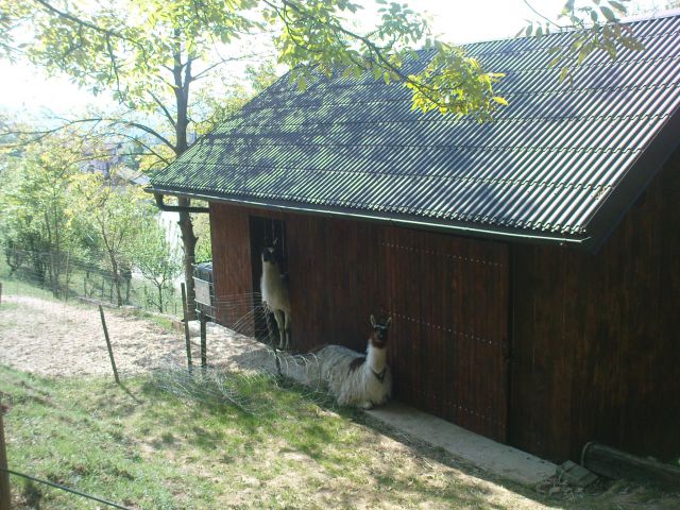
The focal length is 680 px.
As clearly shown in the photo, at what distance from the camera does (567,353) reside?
6934mm

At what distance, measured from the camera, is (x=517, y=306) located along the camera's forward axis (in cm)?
734

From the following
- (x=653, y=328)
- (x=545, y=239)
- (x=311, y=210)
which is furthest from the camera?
(x=311, y=210)

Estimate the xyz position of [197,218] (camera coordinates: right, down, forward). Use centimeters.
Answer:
(-770, -198, 3641)

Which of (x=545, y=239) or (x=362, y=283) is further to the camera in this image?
(x=362, y=283)

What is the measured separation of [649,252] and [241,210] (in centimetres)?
708

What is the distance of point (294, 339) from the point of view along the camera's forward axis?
37.1 ft

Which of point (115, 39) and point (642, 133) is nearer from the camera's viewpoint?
point (642, 133)

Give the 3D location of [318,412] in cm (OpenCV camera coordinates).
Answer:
(-28, 203, 871)

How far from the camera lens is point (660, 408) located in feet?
25.9

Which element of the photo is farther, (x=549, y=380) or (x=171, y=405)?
(x=171, y=405)

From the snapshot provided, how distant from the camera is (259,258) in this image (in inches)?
483

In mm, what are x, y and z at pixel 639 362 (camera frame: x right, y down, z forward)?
(3326, 1199, 7512)

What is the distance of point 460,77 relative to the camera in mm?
6758

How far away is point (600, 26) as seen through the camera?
17.7ft

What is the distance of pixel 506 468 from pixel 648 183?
3.29 m

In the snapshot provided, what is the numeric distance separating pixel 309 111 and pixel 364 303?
4465 millimetres

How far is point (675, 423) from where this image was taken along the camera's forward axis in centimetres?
815

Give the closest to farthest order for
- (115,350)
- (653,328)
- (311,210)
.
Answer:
(653,328)
(311,210)
(115,350)

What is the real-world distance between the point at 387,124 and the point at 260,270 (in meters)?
3.72

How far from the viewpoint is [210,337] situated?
490 inches

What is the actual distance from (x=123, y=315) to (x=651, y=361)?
34.6ft

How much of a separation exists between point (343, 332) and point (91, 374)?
3.70 metres
